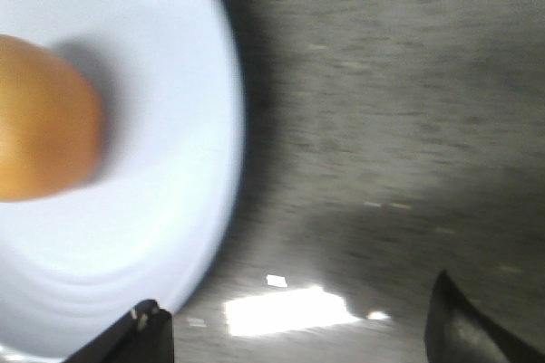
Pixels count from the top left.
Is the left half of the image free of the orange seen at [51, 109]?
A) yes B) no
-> B
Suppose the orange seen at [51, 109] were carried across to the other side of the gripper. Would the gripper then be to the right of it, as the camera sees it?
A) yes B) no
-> B
